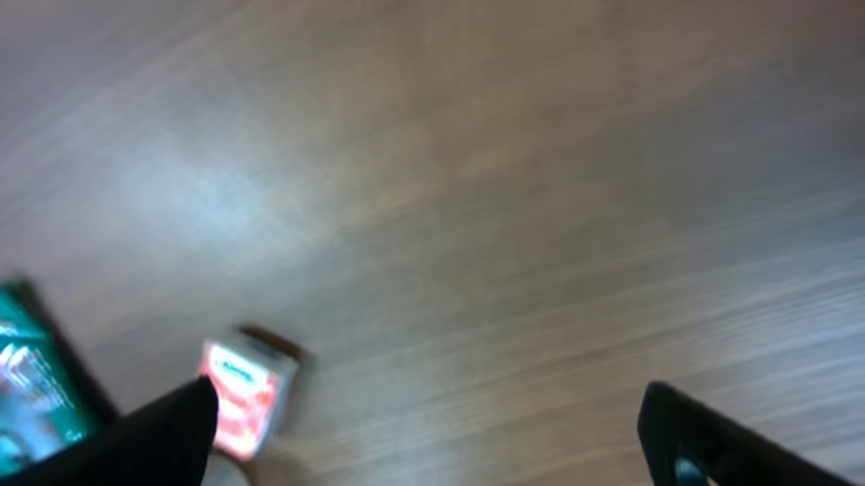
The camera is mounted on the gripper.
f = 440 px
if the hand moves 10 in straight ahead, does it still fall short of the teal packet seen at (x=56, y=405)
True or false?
false
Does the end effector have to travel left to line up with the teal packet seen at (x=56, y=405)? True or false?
true
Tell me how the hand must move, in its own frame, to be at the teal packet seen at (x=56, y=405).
left: 11.0 in; down: 6.9 in; forward: 6.7 in
